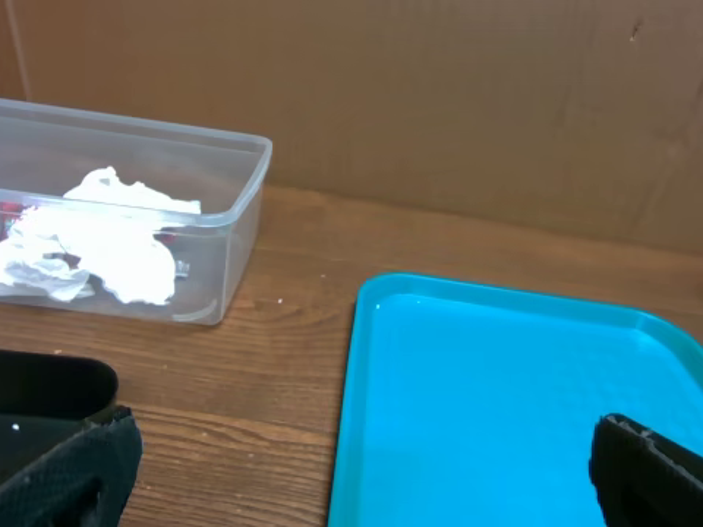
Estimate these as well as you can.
**Depth reading at pixel (x=366, y=354)? In cm, please. Number only.**
36.1

**Depth reading at pixel (x=12, y=491)? In cm, please. Number only.**
6.4

**Depth reading at pixel (x=456, y=330)? In cm, please. Number only.**
40.7

**Depth reading at pixel (x=30, y=454)? In cm, please. Number only.**
7.2

